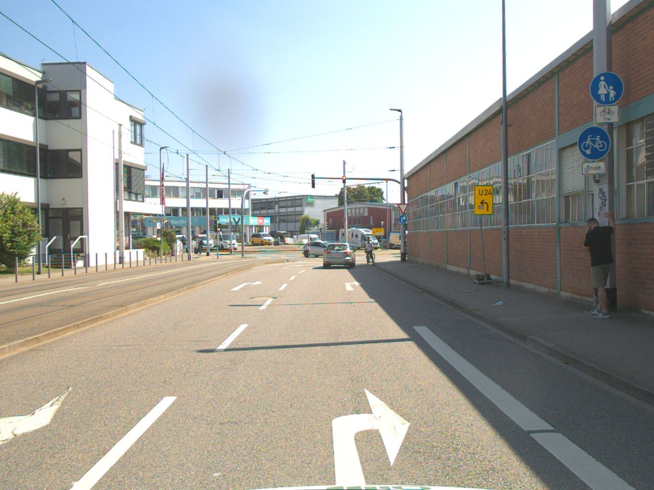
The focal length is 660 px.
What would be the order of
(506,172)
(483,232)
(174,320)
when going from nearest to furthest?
(174,320)
(506,172)
(483,232)

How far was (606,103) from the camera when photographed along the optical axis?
11.8 m

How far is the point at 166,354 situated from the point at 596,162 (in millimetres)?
8116

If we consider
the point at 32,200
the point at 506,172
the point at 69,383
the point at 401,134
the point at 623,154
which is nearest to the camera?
the point at 69,383

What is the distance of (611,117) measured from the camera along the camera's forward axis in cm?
1186

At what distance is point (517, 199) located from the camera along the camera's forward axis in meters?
20.6

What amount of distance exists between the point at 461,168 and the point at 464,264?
3808 millimetres

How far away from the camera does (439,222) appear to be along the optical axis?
107 feet

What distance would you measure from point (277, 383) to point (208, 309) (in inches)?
332

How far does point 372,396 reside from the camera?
675cm

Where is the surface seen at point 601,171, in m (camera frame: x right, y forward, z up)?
(4.97, 11.81, 1.26)

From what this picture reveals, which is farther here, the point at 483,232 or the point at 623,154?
the point at 483,232

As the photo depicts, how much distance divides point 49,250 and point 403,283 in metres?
26.1

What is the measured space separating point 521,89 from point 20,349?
1404 cm

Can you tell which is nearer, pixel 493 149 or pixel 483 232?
pixel 493 149

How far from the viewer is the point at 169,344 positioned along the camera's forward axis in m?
10.1

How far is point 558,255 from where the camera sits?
1590 centimetres

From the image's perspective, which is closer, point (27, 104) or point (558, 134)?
point (558, 134)

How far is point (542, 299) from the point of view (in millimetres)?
15042

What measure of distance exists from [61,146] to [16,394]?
3723 cm

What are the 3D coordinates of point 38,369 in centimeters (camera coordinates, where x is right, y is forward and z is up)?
(-357, 828, -147)

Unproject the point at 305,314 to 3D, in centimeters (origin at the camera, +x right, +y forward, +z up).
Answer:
(-46, 1445, -144)

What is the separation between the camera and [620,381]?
6.98 m
